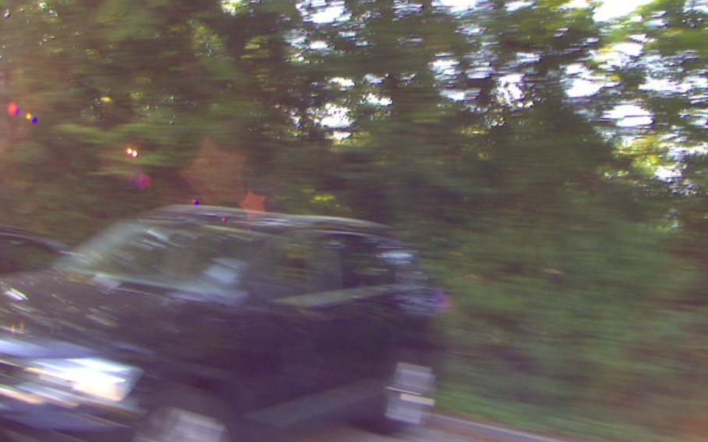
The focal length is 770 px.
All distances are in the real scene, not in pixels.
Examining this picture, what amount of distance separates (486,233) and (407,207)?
54.5 inches

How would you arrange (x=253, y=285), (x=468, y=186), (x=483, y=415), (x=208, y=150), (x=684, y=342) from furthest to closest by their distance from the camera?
(x=208, y=150)
(x=468, y=186)
(x=684, y=342)
(x=483, y=415)
(x=253, y=285)

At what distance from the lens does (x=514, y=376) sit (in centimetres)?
702

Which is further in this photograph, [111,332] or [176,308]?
[176,308]

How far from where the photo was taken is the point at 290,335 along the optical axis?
4.47m

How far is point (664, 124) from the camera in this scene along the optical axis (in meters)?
7.96

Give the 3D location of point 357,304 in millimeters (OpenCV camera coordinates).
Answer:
(21, 549, 5215)

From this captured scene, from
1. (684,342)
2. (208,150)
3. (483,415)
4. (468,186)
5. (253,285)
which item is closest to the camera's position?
(253,285)

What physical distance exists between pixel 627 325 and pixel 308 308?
399cm

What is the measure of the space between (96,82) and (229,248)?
5.48 m

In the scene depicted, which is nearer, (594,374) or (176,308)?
(176,308)

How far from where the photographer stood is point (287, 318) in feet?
14.9

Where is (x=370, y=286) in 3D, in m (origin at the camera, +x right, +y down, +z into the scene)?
(0.11, 0.46, 5.60)

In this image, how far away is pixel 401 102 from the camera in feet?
28.8

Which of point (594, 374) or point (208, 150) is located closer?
point (594, 374)

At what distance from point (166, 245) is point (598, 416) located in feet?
13.2

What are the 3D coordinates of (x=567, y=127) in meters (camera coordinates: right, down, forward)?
(2.41, -1.01, 8.94)

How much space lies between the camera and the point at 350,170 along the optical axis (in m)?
10.2

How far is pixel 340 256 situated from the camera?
209 inches

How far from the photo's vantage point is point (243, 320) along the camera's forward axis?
412 centimetres

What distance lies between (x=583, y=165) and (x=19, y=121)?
7.88 meters

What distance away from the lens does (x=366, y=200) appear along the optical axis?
10.5 metres

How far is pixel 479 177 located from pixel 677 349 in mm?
2810
